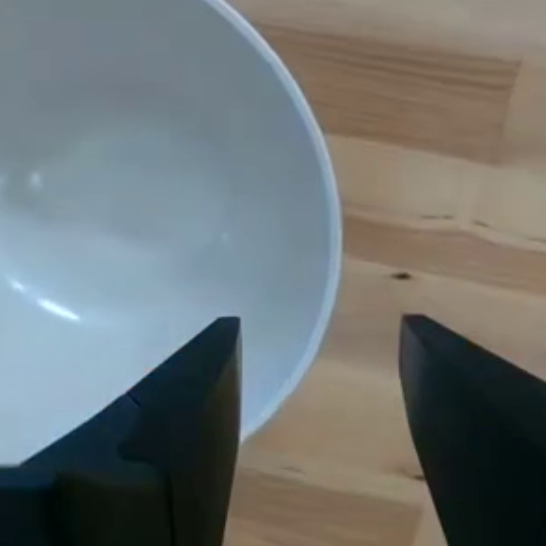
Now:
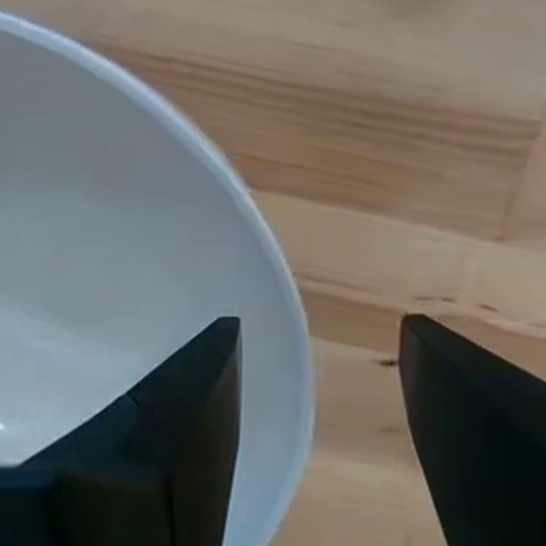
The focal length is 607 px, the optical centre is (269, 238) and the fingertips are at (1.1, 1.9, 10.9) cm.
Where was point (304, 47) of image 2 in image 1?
[325, 4]
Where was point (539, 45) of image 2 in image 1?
out of view
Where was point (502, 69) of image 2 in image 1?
[487, 19]
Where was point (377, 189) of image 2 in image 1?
[387, 122]
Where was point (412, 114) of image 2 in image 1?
[414, 57]
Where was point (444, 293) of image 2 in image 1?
[445, 211]
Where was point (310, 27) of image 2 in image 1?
out of view
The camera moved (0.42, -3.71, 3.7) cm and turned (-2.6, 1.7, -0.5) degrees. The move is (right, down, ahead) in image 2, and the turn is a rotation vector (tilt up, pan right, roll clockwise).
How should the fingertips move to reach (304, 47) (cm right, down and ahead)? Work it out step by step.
In image 1: (325, 4)
Lens distortion: small
Without the rotation = (325, 4) rotated by (2.6, -1.7, 0.5) degrees = (310, -27)
Disparity in y = -27 - 47 = -74 px
Pixels from centre = -27 - 238 = -265 px
Depth = (focal length * move down - pixels from centre * move ahead) / disparity = (607 * (-3.71) - (-265) * 3.7) / (-74) = (-2251.97 - (-980.5)) / (-74) = -1271.47 / (-74) = 17.2 cm
Right of the camera = (x - centre x) * depth / focal length = (304 - 269) * 17.2 / 607 = 1.0 cm
Down from the camera = (y - centre y) * depth / focal length = (47 - 238) * 17.2 / 607 = -5.4 cm
From the fingertips = (right, down, depth) - fingertips = (1.0, -5.4, 17.2) - (1.1, 1.9, 10.9) = (-0.1, -7.3, 6.3) cm
Between the fingers? no
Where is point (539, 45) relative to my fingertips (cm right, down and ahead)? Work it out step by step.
In image 1: out of view, so can't triangulate
Depth by eye ~ 16.8 cm
Right of the camera = (x - centre x) * depth / focal length = (539 - 269) * 16.8 / 607 = 7.5 cm
Down from the camera = (y - centre y) * depth / focal length = (45 - 238) * 16.8 / 607 = -5.3 cm
From the fingertips = (right, down, depth) - fingertips = (7.5, -5.3, 16.8) - (1.1, 1.9, 10.9) = (6.4, -7.2, 5.9) cm
Between the fingers? no
